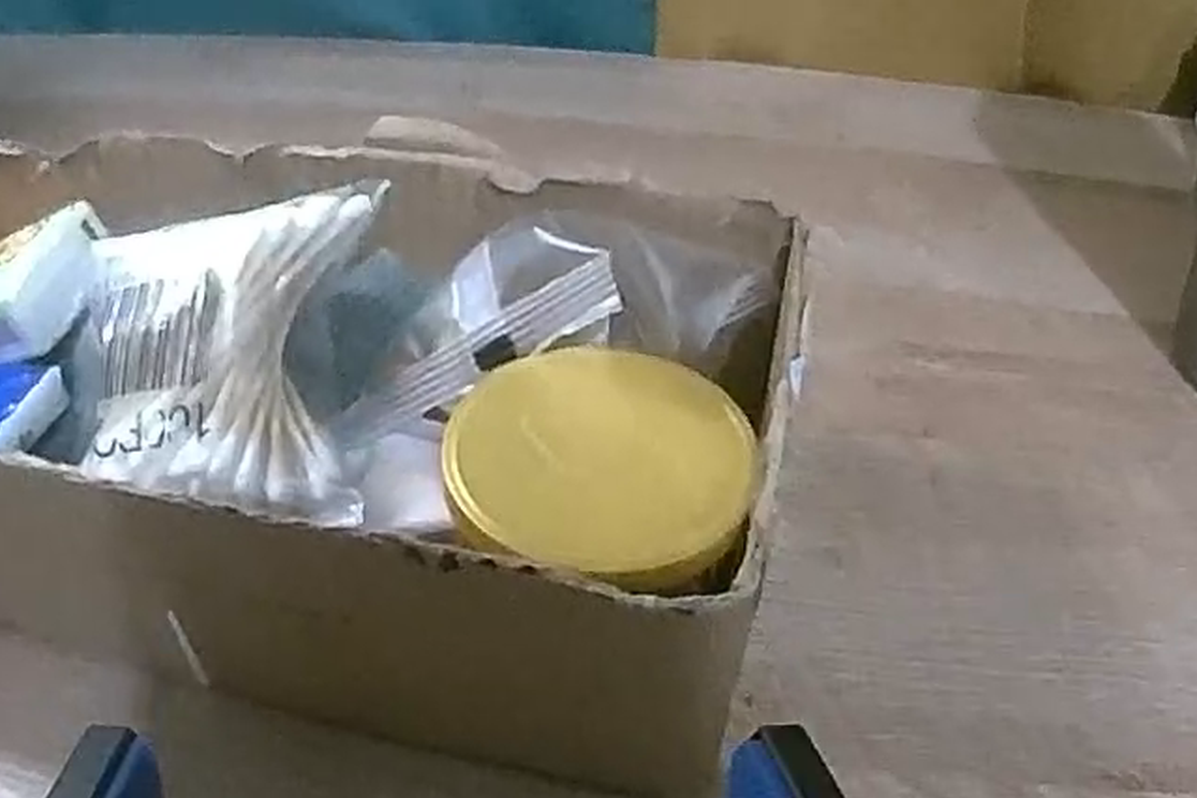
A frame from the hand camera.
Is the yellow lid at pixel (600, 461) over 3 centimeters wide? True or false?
true
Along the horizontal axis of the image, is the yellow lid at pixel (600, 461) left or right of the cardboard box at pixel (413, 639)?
right
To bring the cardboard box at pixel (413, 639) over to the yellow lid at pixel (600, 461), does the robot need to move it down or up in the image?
up
